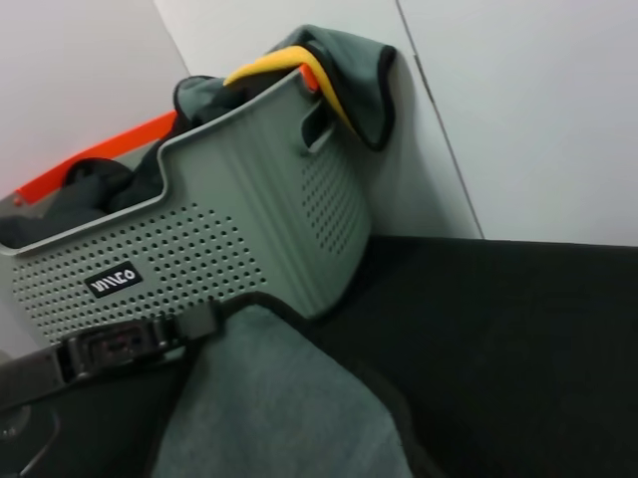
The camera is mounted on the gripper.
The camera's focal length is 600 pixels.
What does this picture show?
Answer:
A grey-green perforated basket filled with dark, grey and yellow cloths stands on a black surface by a white panelled wall, with a gripper holding a grey cloth in front.
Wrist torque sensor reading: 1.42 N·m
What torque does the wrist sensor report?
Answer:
1.42 N·m
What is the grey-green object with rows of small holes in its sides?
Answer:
A plastic basket
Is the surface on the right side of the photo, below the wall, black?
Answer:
Yes, it is black.
What's the depth to the box near 220,220?
Answer:
Its depth is about 18.9 inches.
I want to know how far pixel 436,38 is from the camera.
Answer:
It's about 20.4 inches away.
